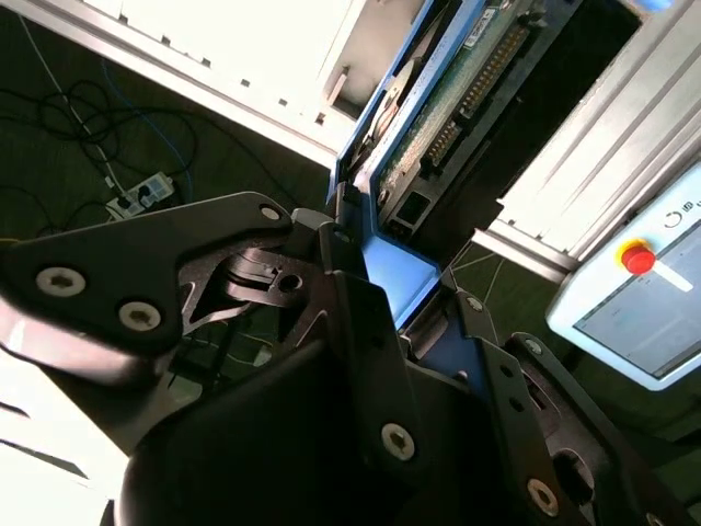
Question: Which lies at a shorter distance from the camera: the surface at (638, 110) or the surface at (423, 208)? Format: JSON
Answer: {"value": "surface at (423, 208)"}

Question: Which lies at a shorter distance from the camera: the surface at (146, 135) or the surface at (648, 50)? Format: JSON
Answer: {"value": "surface at (648, 50)"}

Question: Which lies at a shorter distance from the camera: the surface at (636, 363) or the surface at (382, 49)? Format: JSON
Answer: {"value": "surface at (382, 49)"}

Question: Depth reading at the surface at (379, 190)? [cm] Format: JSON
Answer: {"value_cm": 15.2}

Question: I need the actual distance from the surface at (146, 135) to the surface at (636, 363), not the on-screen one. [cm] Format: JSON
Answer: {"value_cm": 131.8}

